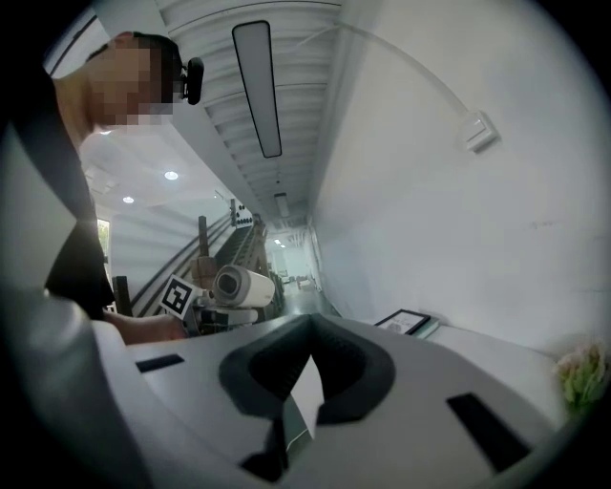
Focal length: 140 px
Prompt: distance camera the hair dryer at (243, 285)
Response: It's about 0.231 metres away.

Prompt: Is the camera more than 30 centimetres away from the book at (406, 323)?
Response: Yes.

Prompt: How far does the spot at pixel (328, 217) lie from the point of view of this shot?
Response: Roughly 1.989 metres from the viewpoint.

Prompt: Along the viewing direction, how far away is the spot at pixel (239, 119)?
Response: Its depth is about 1.149 metres.

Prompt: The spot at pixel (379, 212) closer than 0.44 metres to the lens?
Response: No.

